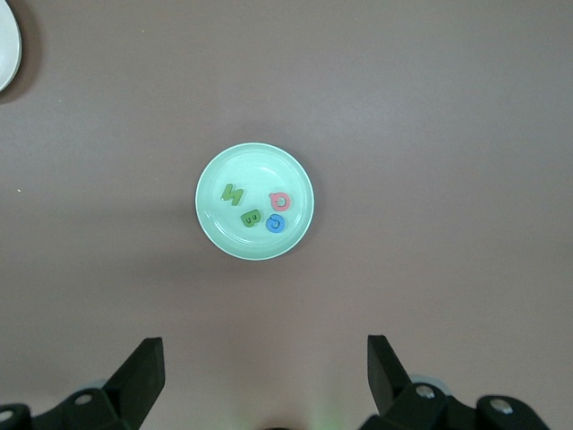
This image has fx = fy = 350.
- the spot at (x=171, y=197) depth (from camera): 60.5 cm.
- range to the spot at (x=29, y=134): 59.0 cm.
- the spot at (x=133, y=312) depth estimate: 64.5 cm.
- the spot at (x=60, y=346) distance from viewpoint: 66.0 cm.
- Euclidean the spot at (x=171, y=197)–the spot at (x=60, y=346): 37.1 cm.
- depth to the spot at (x=417, y=272): 62.2 cm.
- the spot at (x=29, y=134) to the spot at (x=93, y=393) straight line: 64.9 cm.
- depth to the spot at (x=300, y=241): 61.5 cm.
